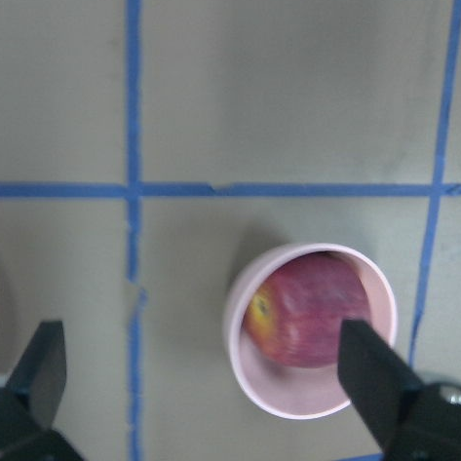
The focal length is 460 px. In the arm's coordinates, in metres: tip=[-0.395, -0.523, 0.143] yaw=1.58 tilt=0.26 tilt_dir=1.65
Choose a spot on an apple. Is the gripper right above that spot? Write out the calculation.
Apple: at (297, 310)
Going straight down, the gripper lands at: (132, 243)
Error right in the picture ≈ 0.091 m
Error up in the picture ≈ -0.036 m
Picture right, in the arm's axes = (cos(yaw), sin(yaw)) = (cos(1.58), sin(1.58)) = (-0.009, 1.000)
Picture up, in the arm's axes = (-sin(yaw), cos(yaw)) = (-1.000, -0.009)
Move = error right * picture right + error up * picture up = 0.091 * (-0.009, 1.000) + (-0.036) * (-1.000, -0.009) = (0.035, 0.091) m
Goal = tip + move = (-0.395, -0.523) + (0.035, 0.091) = (-0.360, -0.432) m
Length of the move = sqrt(0.035^2 + 0.091^2) = 0.097 m
Lined up (within 0.02 m)? 0.097 >= 0.02, so no
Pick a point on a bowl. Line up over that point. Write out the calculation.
Bowl: at (288, 392)
Going straight down, the gripper lands at: (132, 243)
Error right in the picture ≈ 0.097 m
Error up in the picture ≈ -0.102 m
Picture right, in the arm's axes = (cos(yaw), sin(yaw)) = (cos(1.58), sin(1.58)) = (-0.009, 1.000)
Picture up, in the arm's axes = (-sin(yaw), cos(yaw)) = (-1.000, -0.009)
Move = error right * picture right + error up * picture up = 0.097 * (-0.009, 1.000) + (-0.102) * (-1.000, -0.009) = (0.101, 0.098) m
Goal = tip + move = (-0.395, -0.523) + (0.101, 0.098) = (-0.294, -0.425) m
Length of the move = sqrt(0.101^2 + 0.098^2) = 0.141 m
Lined up before moving (within 0.02 m)? 0.141 >= 0.02, so no
